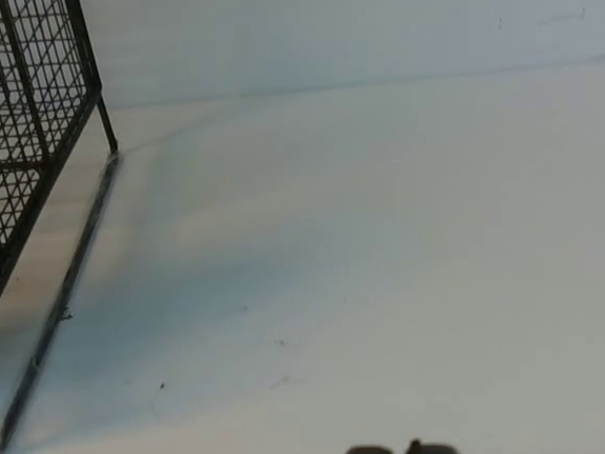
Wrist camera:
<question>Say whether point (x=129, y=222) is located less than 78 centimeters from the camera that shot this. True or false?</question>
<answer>true</answer>
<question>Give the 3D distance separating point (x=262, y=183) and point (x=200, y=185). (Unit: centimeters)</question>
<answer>About 3.4 centimeters, straight-line.</answer>
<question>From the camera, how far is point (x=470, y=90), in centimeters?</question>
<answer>I'd say 56.6 centimeters.</answer>
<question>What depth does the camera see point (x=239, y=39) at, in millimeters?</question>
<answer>Somewhere near 565 millimeters.</answer>
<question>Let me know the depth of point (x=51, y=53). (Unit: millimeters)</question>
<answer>Somewhere near 532 millimeters.</answer>
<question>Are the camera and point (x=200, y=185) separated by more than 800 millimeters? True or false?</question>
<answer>false</answer>
